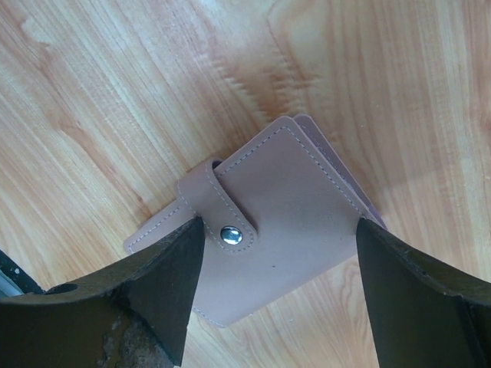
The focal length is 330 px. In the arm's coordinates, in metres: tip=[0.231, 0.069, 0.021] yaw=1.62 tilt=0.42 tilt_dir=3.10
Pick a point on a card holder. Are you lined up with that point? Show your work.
Card holder: at (282, 222)
Where the gripper would land: (280, 225)
Gap right in the image ~ 0.000 m
Gap up in the image ~ 0.003 m
Image right, in the arm's axes = (cos(yaw), sin(yaw)) = (cos(1.62), sin(1.62)) = (-0.049, 0.999)
Image up, in the arm's axes = (-sin(yaw), cos(yaw)) = (-0.999, -0.049)
Move = gap right * image right + gap up * image up = 0.000 * (-0.049, 0.999) + 0.003 * (-0.999, -0.049) = (-0.003, 0.000) m
Goal = tip + move = (0.231, 0.069) + (-0.003, 0.000) = (0.228, 0.069) m
Distance to move = sqrt((-0.003)**2 + 0.000**2) = 0.003 m
Lined up (within 0.02 m)? 0.003 < 0.02, so yes
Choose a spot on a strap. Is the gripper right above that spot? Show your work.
Strap: at (205, 192)
Where the gripper would land: (280, 225)
Gap right in the image ~ -0.031 m
Gap up in the image ~ 0.020 m
Image right, in the arm's axes = (cos(yaw), sin(yaw)) = (cos(1.62), sin(1.62)) = (-0.049, 0.999)
Image up, in the arm's axes = (-sin(yaw), cos(yaw)) = (-0.999, -0.049)
Move = gap right * image right + gap up * image up = -0.031 * (-0.049, 0.999) + 0.020 * (-0.999, -0.049) = (-0.018, -0.032) m
Goal = tip + move = (0.231, 0.069) + (-0.018, -0.032) = (0.213, 0.037) m
Distance to move = sqrt((-0.018)**2 + (-0.032)**2) = 0.037 m
Lined up (within 0.02 m)? 0.037 >= 0.02, so no
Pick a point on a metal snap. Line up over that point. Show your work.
Metal snap: at (231, 235)
Where the gripper would land: (280, 225)
Gap right in the image ~ -0.022 m
Gap up in the image ~ 0.000 m
Image right, in the arm's axes = (cos(yaw), sin(yaw)) = (cos(1.62), sin(1.62)) = (-0.049, 0.999)
Image up, in the arm's axes = (-sin(yaw), cos(yaw)) = (-0.999, -0.049)
Move = gap right * image right + gap up * image up = -0.022 * (-0.049, 0.999) + 0.000 * (-0.999, -0.049) = (0.001, -0.022) m
Goal = tip + move = (0.231, 0.069) + (0.001, -0.022) = (0.232, 0.047) m
Distance to move = sqrt(0.001**2 + (-0.022)**2) = 0.022 m
Lined up before moving (within 0.02 m)? 0.022 >= 0.02, so no
